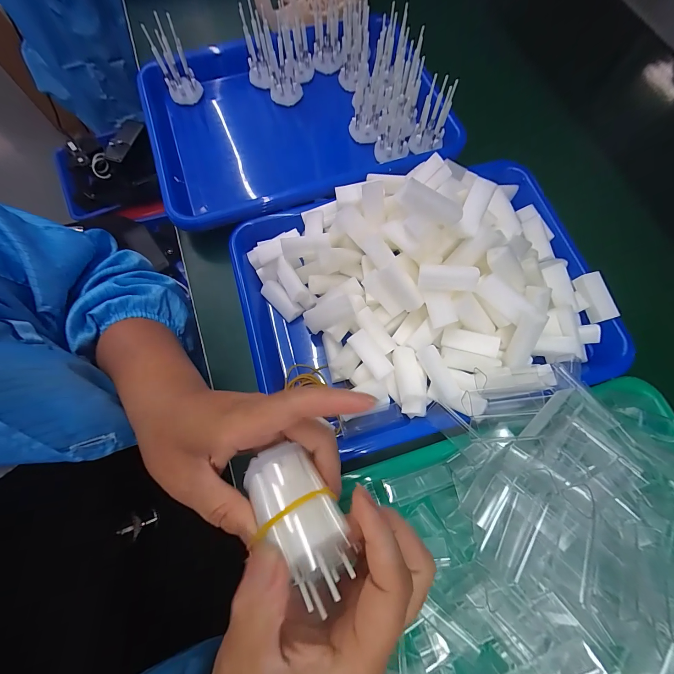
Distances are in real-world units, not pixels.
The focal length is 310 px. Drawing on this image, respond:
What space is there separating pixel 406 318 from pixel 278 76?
1.070ft

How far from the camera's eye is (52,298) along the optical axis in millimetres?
229

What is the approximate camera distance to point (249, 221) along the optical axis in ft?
1.02

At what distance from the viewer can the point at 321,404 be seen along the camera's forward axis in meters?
0.15

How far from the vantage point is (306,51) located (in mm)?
376

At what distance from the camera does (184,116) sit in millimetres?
381

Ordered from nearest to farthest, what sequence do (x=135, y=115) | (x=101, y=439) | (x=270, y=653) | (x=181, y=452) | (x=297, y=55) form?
(x=270, y=653) < (x=181, y=452) < (x=101, y=439) < (x=297, y=55) < (x=135, y=115)

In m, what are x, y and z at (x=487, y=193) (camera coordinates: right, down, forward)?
(0.120, -0.115, 0.247)

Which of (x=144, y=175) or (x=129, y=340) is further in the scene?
(x=144, y=175)

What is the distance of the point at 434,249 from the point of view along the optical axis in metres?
0.26

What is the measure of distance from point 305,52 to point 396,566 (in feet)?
1.68

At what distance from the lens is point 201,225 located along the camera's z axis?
0.31 m

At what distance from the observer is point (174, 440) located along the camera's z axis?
164 millimetres

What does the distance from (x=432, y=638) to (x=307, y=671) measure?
14.9 cm

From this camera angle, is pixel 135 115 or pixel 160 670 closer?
pixel 160 670

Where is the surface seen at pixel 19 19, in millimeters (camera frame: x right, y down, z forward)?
(-683, -683, 666)

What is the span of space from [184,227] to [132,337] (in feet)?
0.43

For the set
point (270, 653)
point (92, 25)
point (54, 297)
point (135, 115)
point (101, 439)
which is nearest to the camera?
point (270, 653)

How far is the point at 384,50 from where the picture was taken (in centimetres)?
35.2

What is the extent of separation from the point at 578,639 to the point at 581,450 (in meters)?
0.11

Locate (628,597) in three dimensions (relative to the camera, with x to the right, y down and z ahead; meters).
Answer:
(0.184, 0.164, 0.195)

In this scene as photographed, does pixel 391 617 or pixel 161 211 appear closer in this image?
pixel 391 617

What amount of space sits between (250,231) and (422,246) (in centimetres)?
17.4
